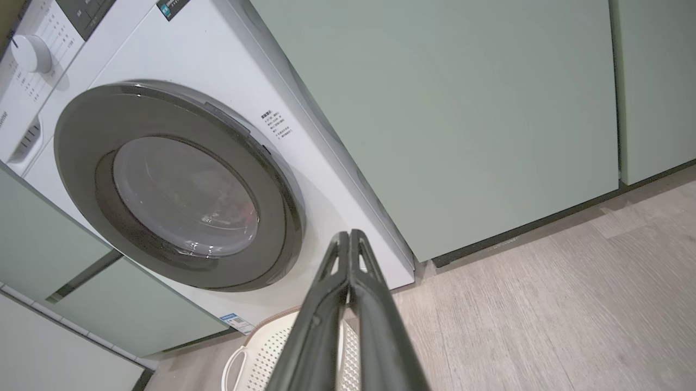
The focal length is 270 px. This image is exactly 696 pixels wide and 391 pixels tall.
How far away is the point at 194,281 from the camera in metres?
0.653

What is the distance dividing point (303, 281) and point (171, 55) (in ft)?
1.785

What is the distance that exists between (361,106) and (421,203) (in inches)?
8.88

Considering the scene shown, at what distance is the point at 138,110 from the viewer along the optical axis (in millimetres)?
410

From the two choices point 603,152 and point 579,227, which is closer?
point 603,152

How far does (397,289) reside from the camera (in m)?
0.708

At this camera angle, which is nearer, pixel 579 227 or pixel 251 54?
pixel 251 54

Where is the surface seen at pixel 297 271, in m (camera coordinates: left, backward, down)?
(0.123, -0.656, 0.183)

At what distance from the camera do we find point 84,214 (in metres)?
0.536

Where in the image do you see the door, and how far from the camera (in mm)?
[81,136], 449 mm

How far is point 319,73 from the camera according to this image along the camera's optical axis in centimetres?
39.2

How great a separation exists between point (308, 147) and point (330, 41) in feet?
0.550

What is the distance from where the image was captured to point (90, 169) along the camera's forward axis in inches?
19.27

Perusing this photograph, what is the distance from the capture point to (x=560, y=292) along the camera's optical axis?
0.496m

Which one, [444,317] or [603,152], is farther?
[444,317]

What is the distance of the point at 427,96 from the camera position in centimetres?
40.9

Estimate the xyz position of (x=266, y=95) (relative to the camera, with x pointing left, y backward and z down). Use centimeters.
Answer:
(12.6, -40.9, -16.0)

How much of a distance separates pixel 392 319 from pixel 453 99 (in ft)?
1.385
